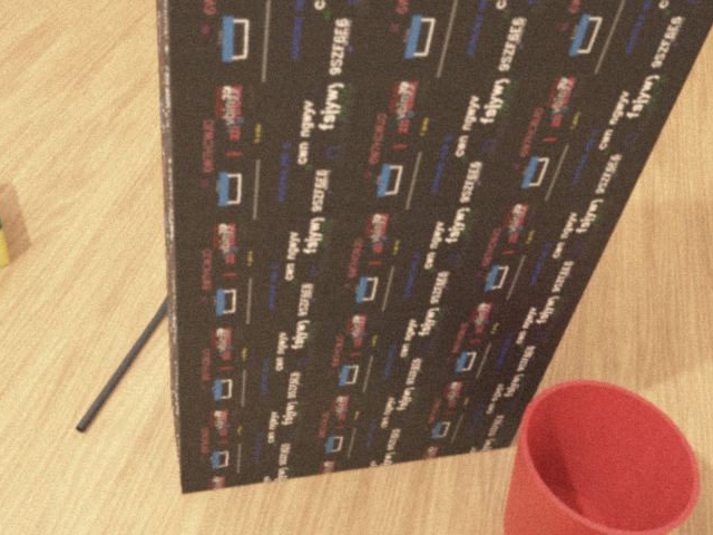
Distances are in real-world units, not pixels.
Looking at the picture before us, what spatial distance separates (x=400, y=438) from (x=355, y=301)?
0.396 feet

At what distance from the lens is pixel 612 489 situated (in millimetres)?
442

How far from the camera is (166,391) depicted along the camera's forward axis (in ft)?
1.555

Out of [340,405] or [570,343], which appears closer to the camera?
[340,405]

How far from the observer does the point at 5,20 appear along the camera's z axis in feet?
2.366

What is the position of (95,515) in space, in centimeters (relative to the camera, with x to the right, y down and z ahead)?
(-13.1, 12.5, 41.6)

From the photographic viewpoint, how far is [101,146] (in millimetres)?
619

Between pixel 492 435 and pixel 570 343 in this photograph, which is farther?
pixel 570 343

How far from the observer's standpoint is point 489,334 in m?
0.393

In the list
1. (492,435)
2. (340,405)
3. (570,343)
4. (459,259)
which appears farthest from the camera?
(570,343)

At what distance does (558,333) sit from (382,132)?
16.7cm

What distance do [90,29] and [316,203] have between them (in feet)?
1.681

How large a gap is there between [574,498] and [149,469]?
0.230 metres

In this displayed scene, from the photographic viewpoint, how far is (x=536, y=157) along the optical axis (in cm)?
31.6

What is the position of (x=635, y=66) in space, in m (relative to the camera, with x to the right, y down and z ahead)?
(0.098, -0.071, 0.295)

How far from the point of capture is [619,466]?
0.435 m

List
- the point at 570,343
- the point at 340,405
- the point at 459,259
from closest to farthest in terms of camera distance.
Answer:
the point at 459,259 < the point at 340,405 < the point at 570,343

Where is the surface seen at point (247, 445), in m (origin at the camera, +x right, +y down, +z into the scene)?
(-0.054, 0.088, 0.411)

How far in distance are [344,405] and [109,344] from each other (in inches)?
6.54

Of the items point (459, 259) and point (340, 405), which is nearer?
point (459, 259)

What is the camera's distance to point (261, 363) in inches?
14.43

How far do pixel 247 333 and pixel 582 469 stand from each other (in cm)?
21.1

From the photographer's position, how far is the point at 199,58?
25.1cm
